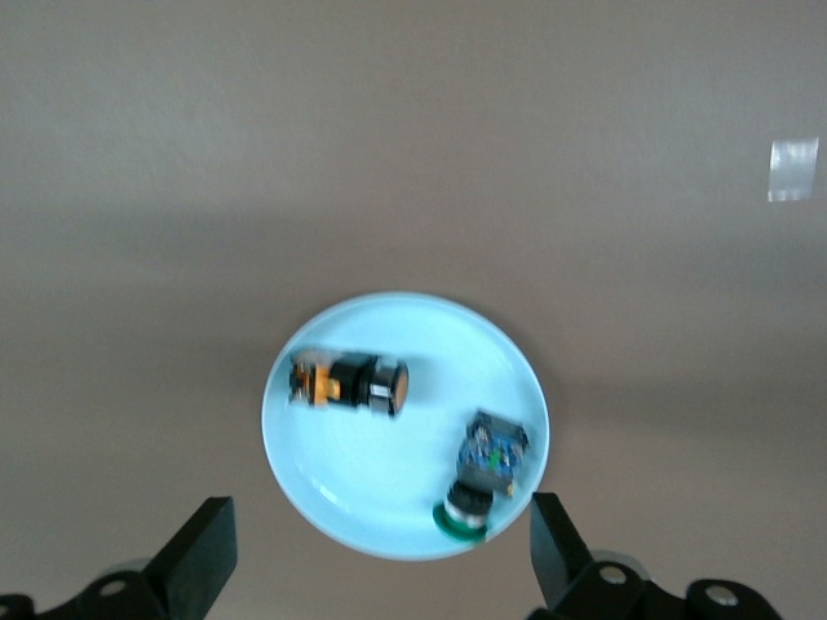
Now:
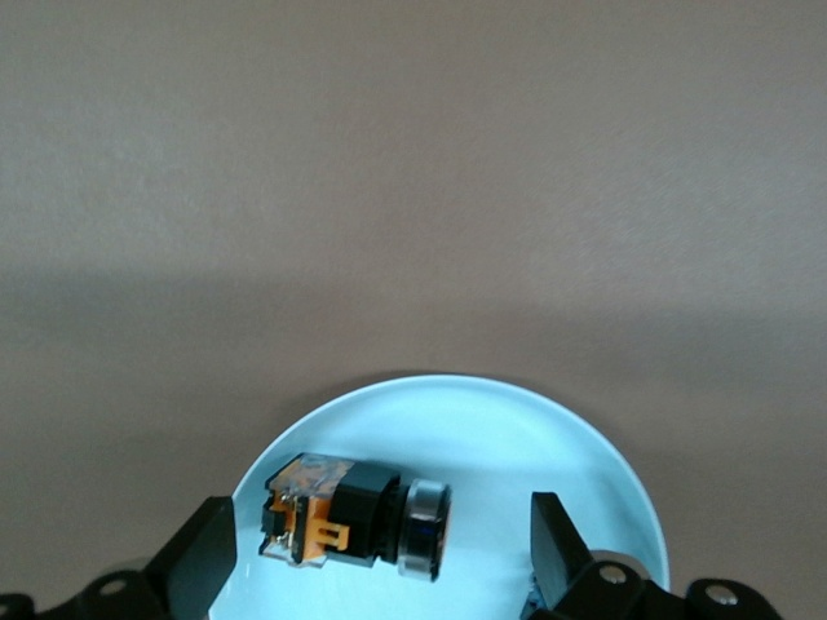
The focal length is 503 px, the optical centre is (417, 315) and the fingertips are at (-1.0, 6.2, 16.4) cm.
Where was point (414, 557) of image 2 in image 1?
[378, 404]
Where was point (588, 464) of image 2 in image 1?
[500, 355]
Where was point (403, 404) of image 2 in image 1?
[379, 312]
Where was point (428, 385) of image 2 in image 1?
[395, 299]
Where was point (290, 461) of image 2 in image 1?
[306, 349]
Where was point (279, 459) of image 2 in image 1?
[300, 347]
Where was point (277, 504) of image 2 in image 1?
[298, 373]
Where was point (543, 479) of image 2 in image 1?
[472, 365]
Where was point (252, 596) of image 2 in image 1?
[288, 425]
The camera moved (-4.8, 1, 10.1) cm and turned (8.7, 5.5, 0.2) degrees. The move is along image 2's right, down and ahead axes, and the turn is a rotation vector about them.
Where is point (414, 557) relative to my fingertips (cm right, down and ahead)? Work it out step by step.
Same point in image 1: (378, 404)
Lens distortion: small
Corrected for the turn = (378, 404) rotated by (-8.7, -5.5, -0.2) degrees = (327, 488)
Disparity in x = 327 - 414 = -87 px
Pixels from centre = 327 - 417 = -90 px
Depth = (focal length · move right - pixels from centre · move ahead) / disparity = (503 · (-4.8) - (-90) · 10.1) / (-87) = (-2414.4 - (-909)) / (-87) = -1505.4 / (-87) = 17.3 cm
Right of the camera = (x - centre x) · depth / focal length = (414 - 417) · 17.3 / 503 = -0.1 cm
Down from the camera = (y - centre y) · depth / focal length = (557 - 315) · 17.3 / 503 = 8.3 cm
From the fingertips = (right, down, depth) - fingertips = (-0.1, 8.3, 17.3) - (-1.0, 6.2, 16.4) = (0.9, 2.1, 0.9) cm
Is that point where the fingertips would close? no
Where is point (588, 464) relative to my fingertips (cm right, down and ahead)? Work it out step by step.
Same point in image 1: (500, 355)
Lens distortion: small
Corrected for the turn = (500, 355) rotated by (-8.7, -5.5, -0.2) degrees = (453, 432)
Disparity in x = 453 - 588 = -135 px
Pixels from centre = 453 - 417 = 36 px
Depth = (focal length · move right - pixels from centre · move ahead) / disparity = (503 · (-4.8) - 36 · 10.1) / (-135) = (-2414.4 - 363.6) / (-135) = -2778 / (-135) = 20.6 cm
Right of the camera = (x - centre x) · depth / focal length = (588 - 417) · 20.6 / 503 = 7.0 cm
Down from the camera = (y - centre y) · depth / focal length = (464 - 315) · 20.6 / 503 = 6.1 cm
From the fingertips = (right, down, depth) - fingertips = (7.0, 6.1, 20.6) - (-1.0, 6.2, 16.4) = (8.0, -0.1, 4.2) cm
Is that point where the fingertips would close? no
